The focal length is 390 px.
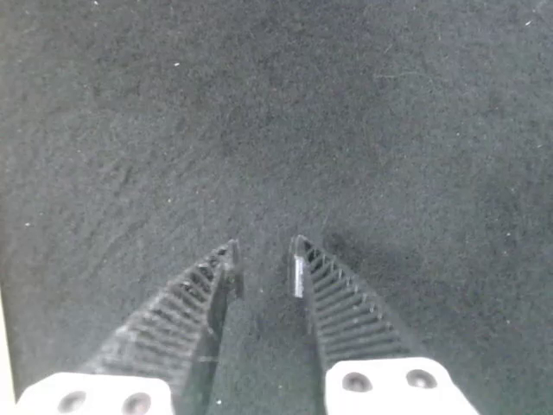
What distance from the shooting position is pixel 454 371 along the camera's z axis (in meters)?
0.15

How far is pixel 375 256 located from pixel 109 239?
0.10 meters

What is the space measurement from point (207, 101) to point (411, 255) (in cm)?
9.7

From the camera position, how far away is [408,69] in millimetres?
156

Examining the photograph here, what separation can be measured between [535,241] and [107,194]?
0.16 metres

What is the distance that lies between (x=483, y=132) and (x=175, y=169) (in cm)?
12.0

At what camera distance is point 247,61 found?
0.498ft

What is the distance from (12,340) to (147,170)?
75 millimetres

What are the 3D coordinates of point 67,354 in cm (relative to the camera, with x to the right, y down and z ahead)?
(-7.1, 5.4, 13.8)

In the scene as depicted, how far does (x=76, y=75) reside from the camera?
148 millimetres

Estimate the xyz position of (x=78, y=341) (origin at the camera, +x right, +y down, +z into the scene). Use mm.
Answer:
(-68, 49, 139)

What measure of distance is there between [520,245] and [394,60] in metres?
0.09

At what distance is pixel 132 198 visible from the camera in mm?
145

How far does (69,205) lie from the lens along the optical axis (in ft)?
0.47

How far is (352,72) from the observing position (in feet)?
0.51

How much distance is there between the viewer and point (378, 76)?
6.08 inches

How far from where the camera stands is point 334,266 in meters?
0.11

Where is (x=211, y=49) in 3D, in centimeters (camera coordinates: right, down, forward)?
(-2.3, -5.8, 15.1)
